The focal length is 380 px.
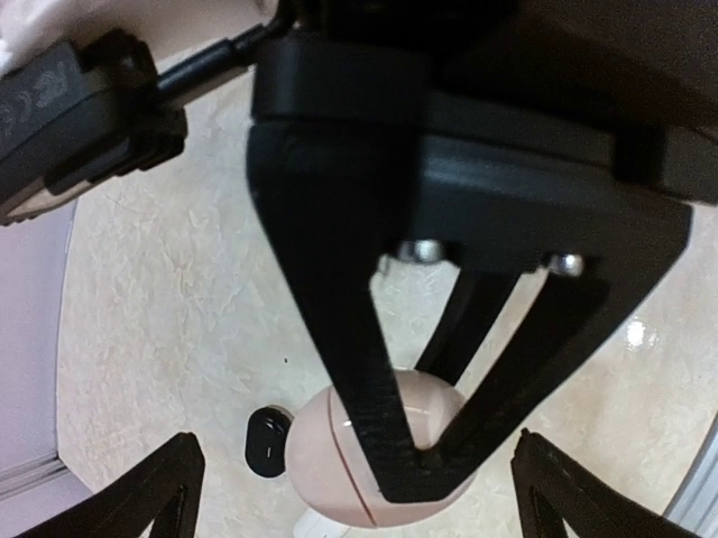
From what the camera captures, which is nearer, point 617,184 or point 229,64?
point 617,184

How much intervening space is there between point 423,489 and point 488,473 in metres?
0.230

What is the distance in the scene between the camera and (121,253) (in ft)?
1.185

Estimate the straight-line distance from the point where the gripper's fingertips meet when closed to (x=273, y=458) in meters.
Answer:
0.228

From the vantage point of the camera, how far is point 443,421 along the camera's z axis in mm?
78

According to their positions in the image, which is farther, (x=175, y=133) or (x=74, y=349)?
(x=74, y=349)

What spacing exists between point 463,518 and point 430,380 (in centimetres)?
26.0

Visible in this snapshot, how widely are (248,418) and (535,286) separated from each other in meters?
0.262

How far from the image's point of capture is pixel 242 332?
1.031 feet

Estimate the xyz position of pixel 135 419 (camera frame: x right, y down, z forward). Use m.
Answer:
(-0.250, 0.177, 0.360)

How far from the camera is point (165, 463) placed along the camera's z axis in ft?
0.244

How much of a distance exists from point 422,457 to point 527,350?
0.032m

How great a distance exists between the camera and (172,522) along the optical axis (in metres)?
0.076

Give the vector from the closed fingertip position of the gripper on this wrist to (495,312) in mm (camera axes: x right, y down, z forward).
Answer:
(36, -40, 1)

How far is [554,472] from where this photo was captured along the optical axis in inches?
2.81

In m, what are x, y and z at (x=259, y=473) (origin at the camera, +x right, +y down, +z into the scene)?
(-0.082, 0.179, 0.286)

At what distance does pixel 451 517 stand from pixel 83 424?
466 millimetres

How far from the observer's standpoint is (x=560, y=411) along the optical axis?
240mm

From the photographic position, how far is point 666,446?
0.210 metres

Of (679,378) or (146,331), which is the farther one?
(146,331)

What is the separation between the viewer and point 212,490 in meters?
0.329

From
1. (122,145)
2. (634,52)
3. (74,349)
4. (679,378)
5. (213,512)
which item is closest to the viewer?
(634,52)

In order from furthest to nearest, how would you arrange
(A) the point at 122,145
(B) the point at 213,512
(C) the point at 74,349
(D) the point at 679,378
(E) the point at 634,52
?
(C) the point at 74,349 → (B) the point at 213,512 → (D) the point at 679,378 → (A) the point at 122,145 → (E) the point at 634,52

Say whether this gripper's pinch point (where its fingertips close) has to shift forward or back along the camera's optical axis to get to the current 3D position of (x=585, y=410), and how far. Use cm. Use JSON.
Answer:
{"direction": "forward", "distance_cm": 14.1}

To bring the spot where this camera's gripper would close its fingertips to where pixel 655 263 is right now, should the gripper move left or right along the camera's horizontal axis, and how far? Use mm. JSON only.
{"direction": "right", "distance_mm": 45}

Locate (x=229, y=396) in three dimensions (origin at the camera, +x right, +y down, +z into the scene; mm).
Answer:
(-114, 120, 319)

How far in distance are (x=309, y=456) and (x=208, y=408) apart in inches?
11.59
